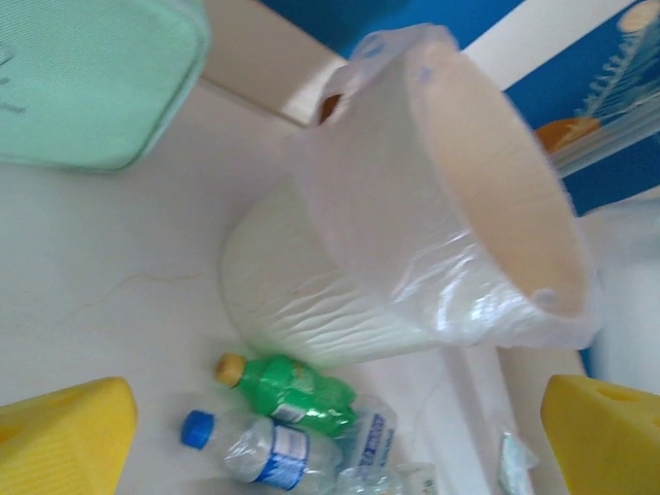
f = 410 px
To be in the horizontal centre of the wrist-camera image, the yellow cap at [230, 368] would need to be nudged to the right.
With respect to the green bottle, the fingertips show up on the right side of the frame.
